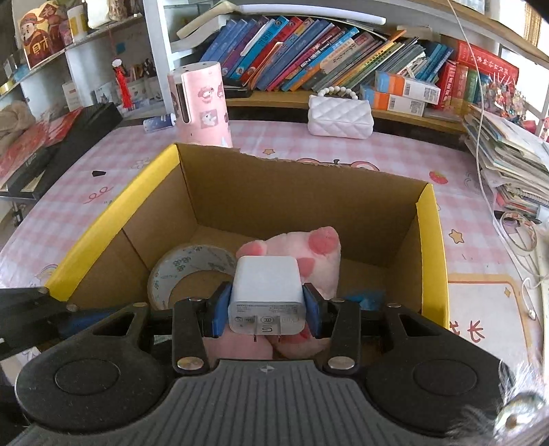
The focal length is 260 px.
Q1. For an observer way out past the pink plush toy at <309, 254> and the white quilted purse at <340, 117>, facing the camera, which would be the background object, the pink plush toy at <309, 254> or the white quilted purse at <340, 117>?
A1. the pink plush toy

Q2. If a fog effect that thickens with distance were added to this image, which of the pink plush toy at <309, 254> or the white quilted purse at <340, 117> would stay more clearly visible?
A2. the pink plush toy

